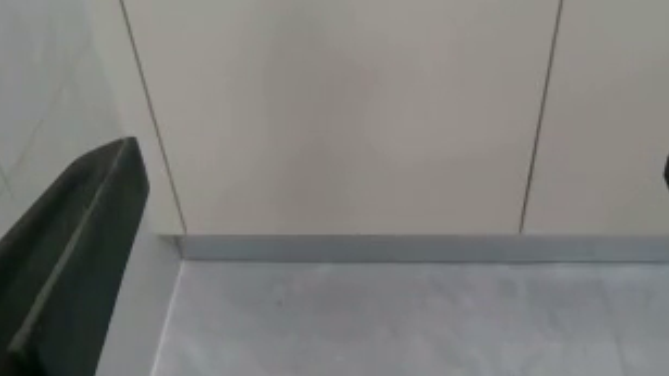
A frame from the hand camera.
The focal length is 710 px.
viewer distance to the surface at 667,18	644 millimetres.
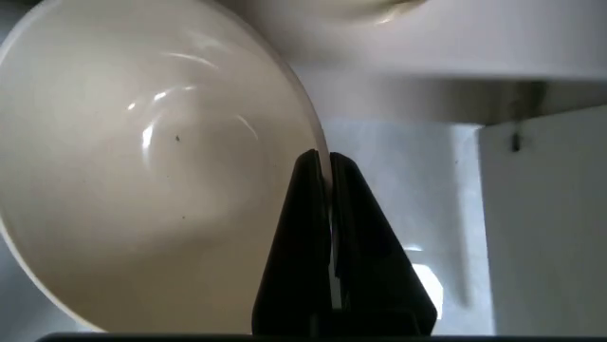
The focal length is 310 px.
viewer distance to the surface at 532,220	355 millimetres.
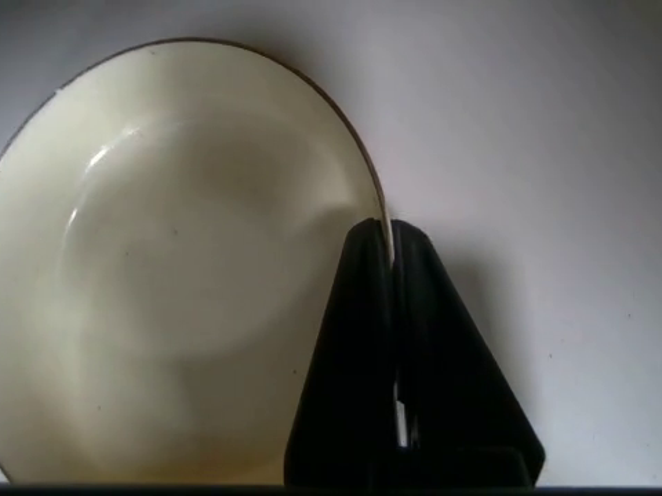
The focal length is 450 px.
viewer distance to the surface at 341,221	165 millimetres.
